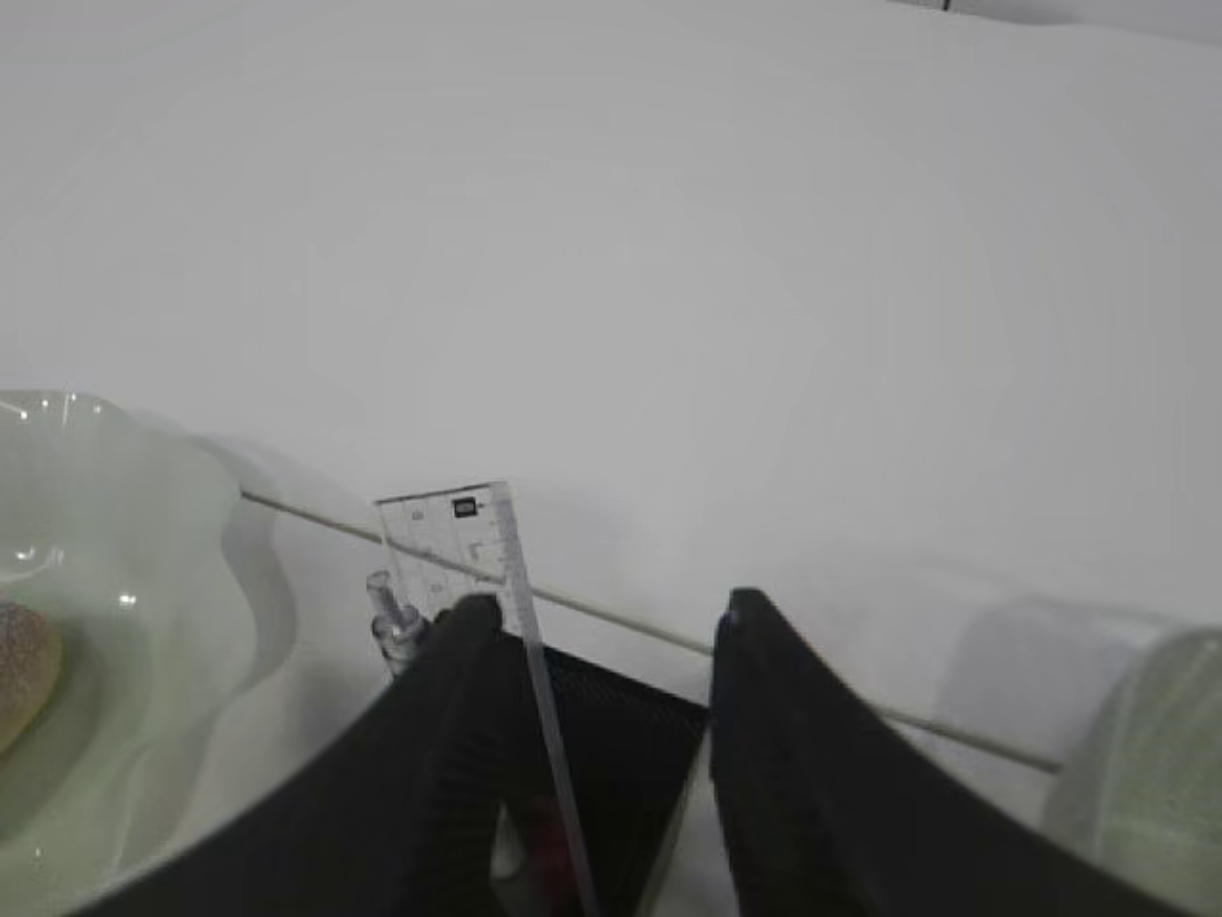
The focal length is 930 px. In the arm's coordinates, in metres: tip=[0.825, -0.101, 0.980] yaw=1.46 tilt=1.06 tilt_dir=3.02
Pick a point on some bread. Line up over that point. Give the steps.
Bread: at (31, 654)
Spot straight below the gripper: (583, 906)
Error right in the picture ≈ -0.177 m
Error up in the picture ≈ 0.071 m
Picture right, in the arm's axes = (cos(yaw), sin(yaw)) = (cos(1.46), sin(1.46)) = (0.111, 0.994)
Picture up, in the arm's axes = (-sin(yaw), cos(yaw)) = (-0.994, 0.111)
Move = error right * picture right + error up * picture up = -0.177 * (0.111, 0.994) + 0.071 * (-0.994, 0.111) = (-0.090, -0.168) m
New position = tip + move = (0.825, -0.101) + (-0.090, -0.168) = (0.735, -0.269) m
Length of the move = sqrt((-0.090)^2 + (-0.168)^2) = 0.191 m
Lined up already (within 0.02 m)? 0.191 >= 0.02, so no
